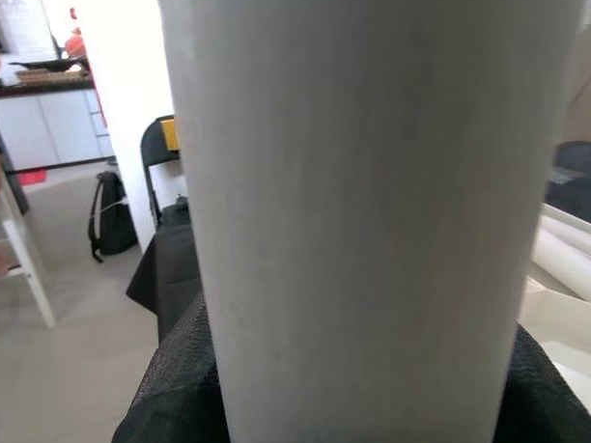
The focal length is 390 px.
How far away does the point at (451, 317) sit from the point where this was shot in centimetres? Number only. 5.4
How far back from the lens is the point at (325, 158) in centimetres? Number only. 4.6
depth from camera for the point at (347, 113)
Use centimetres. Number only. 4.4
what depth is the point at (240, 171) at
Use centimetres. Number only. 5.1
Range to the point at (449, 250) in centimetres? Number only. 5.0
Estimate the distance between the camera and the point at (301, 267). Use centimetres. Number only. 5.2
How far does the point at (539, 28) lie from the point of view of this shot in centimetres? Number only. 4.2
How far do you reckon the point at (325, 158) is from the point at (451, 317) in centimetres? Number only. 2.8
